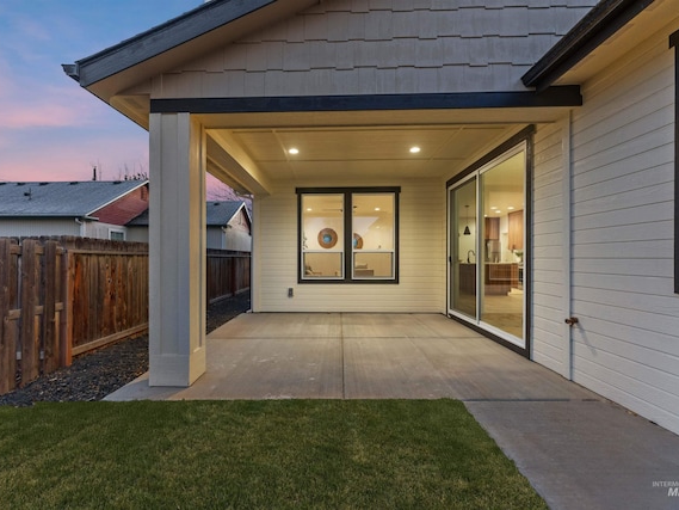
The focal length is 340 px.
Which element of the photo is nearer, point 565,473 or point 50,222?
point 565,473

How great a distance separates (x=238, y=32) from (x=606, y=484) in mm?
4403

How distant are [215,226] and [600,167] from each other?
57.0 feet

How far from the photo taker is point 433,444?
2.20 m

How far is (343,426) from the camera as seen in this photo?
95.5 inches

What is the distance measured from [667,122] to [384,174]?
4827 millimetres

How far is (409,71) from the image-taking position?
3397mm

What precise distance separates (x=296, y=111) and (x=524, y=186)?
3.04 m

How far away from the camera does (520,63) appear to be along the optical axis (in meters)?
3.41

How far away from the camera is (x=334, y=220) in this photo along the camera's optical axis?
7.71 meters

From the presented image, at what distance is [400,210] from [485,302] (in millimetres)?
2772

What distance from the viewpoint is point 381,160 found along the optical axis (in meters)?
6.05

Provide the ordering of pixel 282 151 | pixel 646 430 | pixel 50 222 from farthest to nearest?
pixel 50 222 → pixel 282 151 → pixel 646 430

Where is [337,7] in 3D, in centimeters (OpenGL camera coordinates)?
(-3, 249, -341)

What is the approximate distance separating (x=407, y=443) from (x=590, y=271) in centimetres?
247

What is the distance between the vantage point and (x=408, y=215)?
7.55m

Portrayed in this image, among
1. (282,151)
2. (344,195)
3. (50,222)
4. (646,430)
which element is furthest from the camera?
(50,222)

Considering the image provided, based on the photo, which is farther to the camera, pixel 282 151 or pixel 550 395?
pixel 282 151

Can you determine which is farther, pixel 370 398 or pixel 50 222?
pixel 50 222

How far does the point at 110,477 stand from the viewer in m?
1.81

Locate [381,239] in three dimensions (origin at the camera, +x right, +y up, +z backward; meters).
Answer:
(0.93, 0.35, -7.65)

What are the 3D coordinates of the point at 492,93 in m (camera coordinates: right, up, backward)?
(1.50, 1.59, -3.39)

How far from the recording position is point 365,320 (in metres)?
6.65
